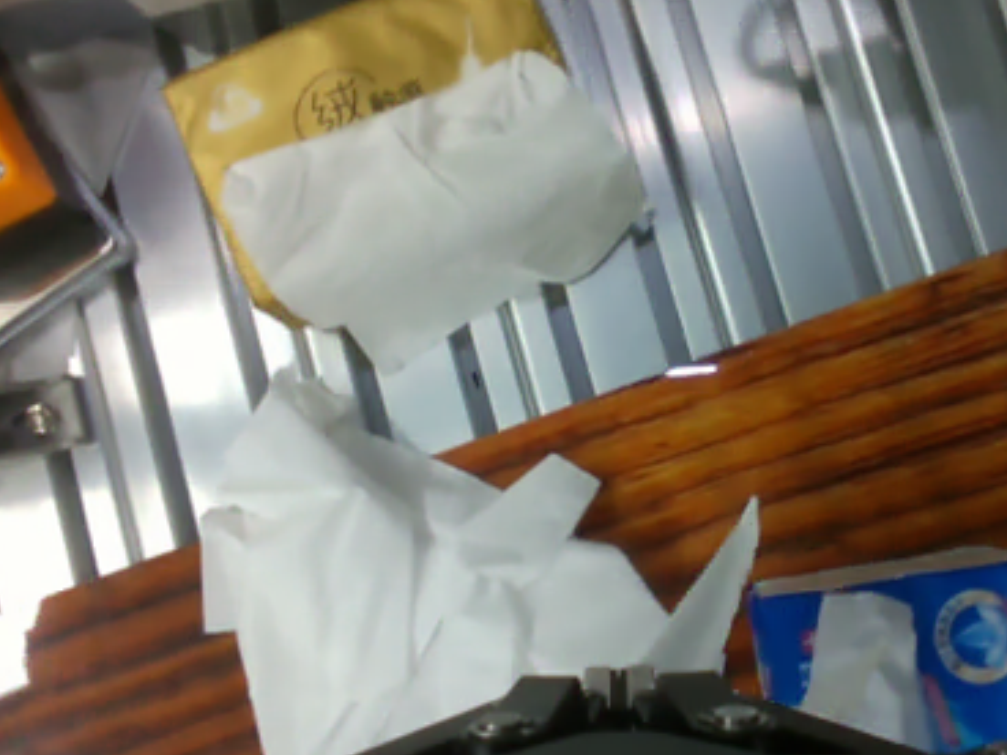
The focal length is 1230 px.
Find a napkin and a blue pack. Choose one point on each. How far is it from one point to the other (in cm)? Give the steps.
Napkin: pixel (463, 198), depth: about 42.4 cm
Blue pack: pixel (989, 685), depth: about 41.1 cm
Offset across the image: about 24.0 cm
Depth offset = 42.4 - 41.1 = 1.3 cm
Distance = sqrt(offset across the image^2 + depth offset^2) = sqrt(24.0^2 + 1.3^2) = 24.0 cm
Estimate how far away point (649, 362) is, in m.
0.475
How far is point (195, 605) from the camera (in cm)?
46.8
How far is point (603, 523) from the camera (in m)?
0.467
